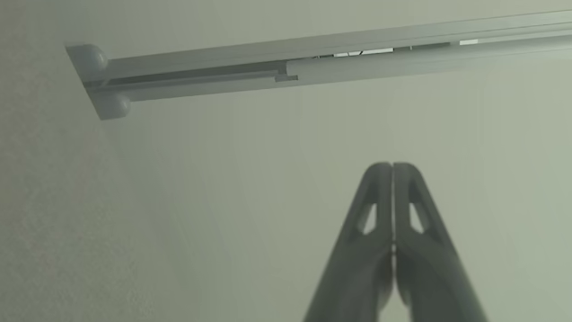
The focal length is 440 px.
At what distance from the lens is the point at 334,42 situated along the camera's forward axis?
639 millimetres

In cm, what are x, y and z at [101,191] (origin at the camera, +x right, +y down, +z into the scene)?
(-15.5, 2.5, 43.0)

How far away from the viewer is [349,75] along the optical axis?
668mm

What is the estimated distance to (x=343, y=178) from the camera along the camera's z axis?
0.768 metres

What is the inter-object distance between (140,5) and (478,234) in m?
0.674

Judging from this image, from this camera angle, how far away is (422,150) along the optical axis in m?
0.720

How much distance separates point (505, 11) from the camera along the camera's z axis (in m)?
0.577

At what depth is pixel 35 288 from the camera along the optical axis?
33.5 centimetres

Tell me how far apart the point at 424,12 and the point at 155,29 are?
375 mm

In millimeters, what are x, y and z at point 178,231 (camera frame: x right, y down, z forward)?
(-186, 126, 869)

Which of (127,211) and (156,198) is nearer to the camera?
(127,211)

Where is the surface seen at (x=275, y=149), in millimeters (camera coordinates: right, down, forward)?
(-15, -19, 754)

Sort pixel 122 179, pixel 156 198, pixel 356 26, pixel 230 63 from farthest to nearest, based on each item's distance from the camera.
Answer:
pixel 156 198 > pixel 230 63 > pixel 356 26 > pixel 122 179

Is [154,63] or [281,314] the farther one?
[281,314]

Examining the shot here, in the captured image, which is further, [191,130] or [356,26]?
[191,130]

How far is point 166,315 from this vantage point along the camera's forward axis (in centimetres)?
50.9

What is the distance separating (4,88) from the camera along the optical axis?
33.6 centimetres

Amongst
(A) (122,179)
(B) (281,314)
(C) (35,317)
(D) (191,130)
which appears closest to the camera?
(C) (35,317)

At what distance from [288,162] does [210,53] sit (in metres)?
0.212

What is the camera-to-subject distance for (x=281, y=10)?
0.623m

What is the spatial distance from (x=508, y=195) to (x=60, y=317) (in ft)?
2.234

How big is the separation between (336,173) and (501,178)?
296 millimetres

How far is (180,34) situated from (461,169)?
489mm
